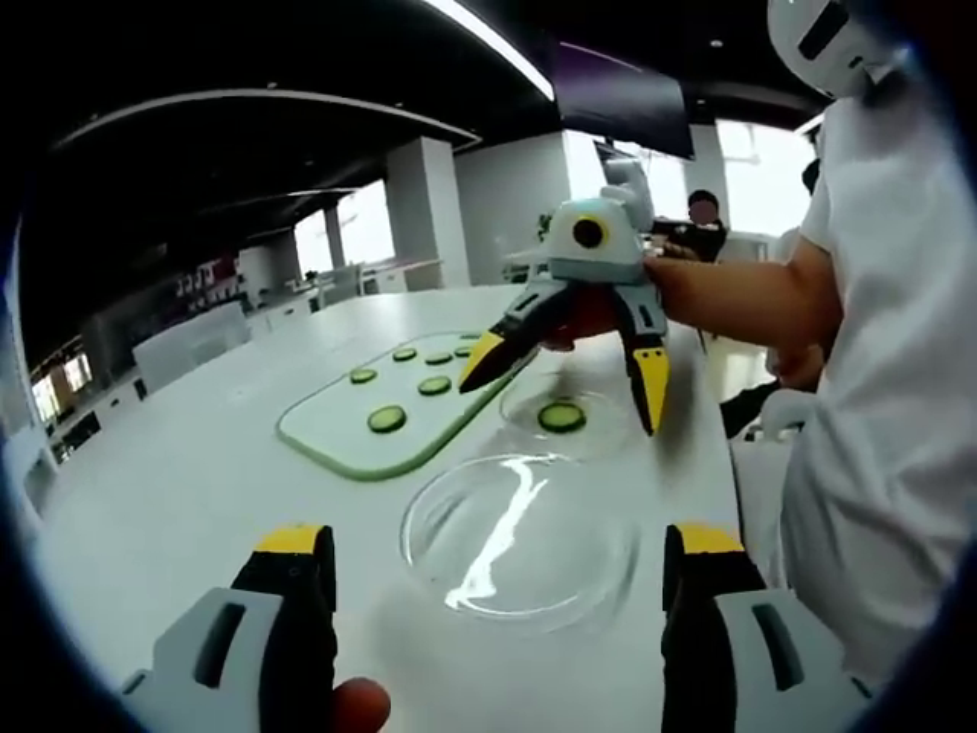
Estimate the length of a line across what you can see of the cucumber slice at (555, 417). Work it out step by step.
Actual span ≈ 3.4 cm
Edges: (538, 417), (585, 417)
Apparent span = 585 - 538 = 47 px
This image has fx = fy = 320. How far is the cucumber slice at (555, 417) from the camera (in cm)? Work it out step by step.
Distance = focal length × actual span / apparent span = 320 × 3.4 / 47 = 23.1 cm
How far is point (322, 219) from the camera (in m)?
5.34
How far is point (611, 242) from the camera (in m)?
0.20
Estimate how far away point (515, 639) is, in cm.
9.3
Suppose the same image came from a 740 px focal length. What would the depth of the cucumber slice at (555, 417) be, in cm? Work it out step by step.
Distance = focal length × actual span / apparent span = 740 × 3.4 / 47 = 53.5 cm
